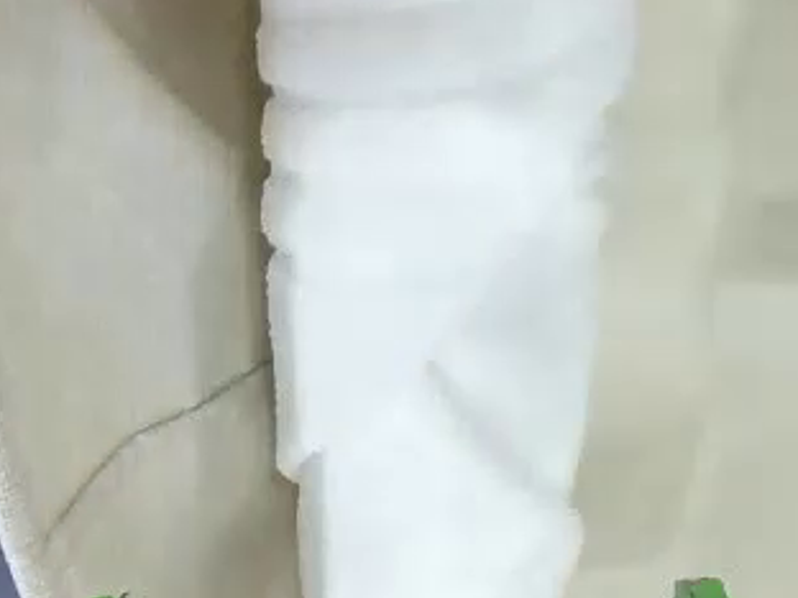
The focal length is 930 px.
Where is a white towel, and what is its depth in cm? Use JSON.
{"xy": [433, 292], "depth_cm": 19.7}
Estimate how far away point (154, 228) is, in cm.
21.3
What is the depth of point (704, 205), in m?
0.24
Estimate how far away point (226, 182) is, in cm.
23.2
